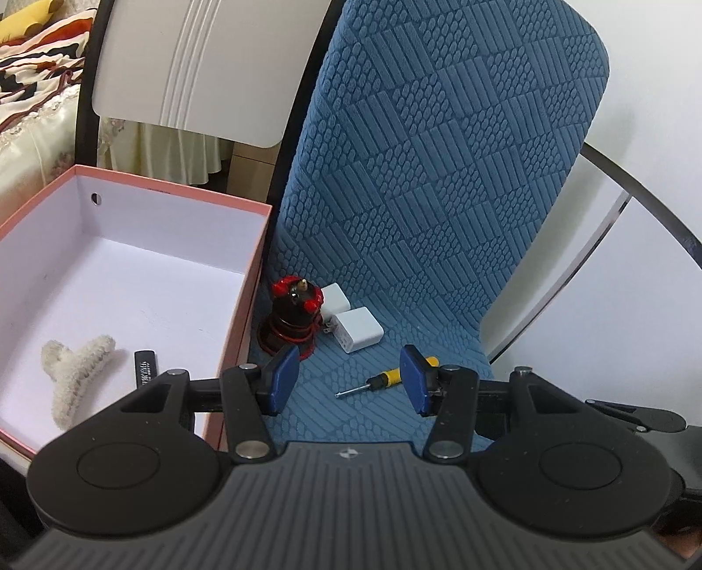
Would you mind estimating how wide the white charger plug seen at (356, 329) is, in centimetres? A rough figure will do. 6 centimetres
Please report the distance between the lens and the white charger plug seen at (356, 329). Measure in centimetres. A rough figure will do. 41 centimetres
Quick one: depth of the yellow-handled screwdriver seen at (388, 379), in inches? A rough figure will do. 15 inches
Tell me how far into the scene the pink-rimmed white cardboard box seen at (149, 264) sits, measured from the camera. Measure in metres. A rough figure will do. 0.40 metres
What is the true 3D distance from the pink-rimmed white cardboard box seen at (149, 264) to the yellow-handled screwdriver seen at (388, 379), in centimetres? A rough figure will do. 35 centimetres
